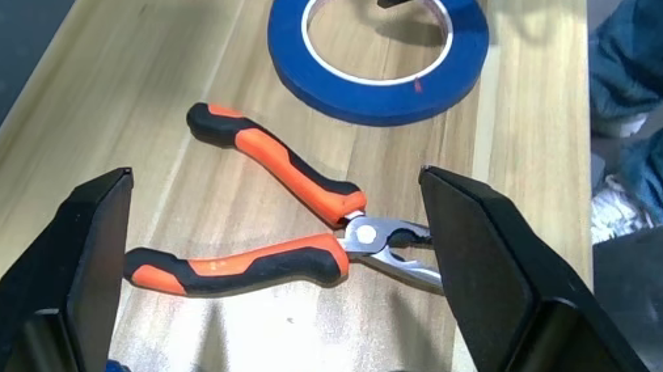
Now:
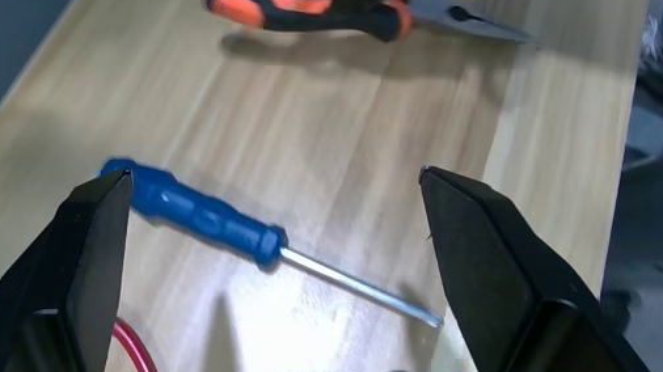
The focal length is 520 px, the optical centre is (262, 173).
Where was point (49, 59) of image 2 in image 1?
out of view
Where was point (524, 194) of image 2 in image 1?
hidden
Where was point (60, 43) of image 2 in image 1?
out of view
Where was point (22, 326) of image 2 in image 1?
on the gripper
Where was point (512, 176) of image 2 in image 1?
hidden
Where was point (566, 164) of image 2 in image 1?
hidden
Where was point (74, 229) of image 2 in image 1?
on the gripper
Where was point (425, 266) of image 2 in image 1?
out of view
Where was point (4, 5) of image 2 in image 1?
out of view
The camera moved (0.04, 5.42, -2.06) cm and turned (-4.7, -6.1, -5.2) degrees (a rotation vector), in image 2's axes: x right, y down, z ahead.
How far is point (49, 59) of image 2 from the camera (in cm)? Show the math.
In image 1: out of view, so can't triangulate
Depth ≈ 30.4 cm
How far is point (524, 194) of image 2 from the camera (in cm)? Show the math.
In image 1: hidden, so can't triangulate
Depth ≈ 25.4 cm
